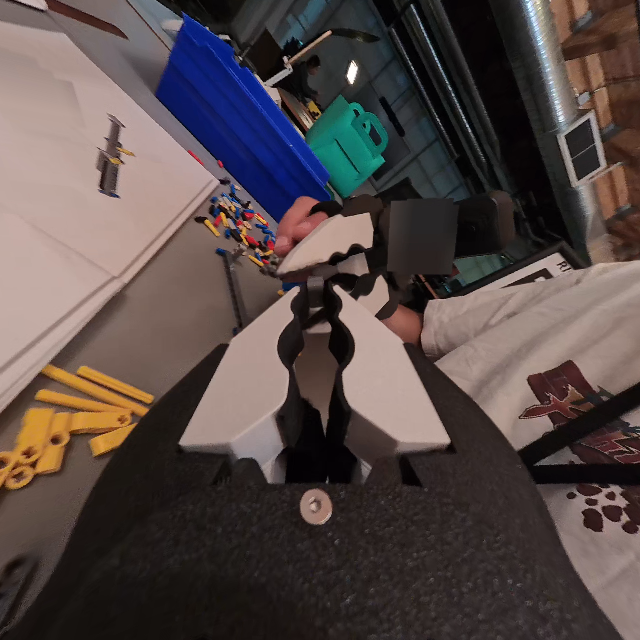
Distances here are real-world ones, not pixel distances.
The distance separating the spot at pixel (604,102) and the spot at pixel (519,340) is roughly 502.4 centimeters.
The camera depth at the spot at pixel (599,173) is 314.1 centimeters.
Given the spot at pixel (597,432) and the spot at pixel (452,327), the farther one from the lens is the spot at pixel (452,327).
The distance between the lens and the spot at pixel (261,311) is 30.2 centimeters.
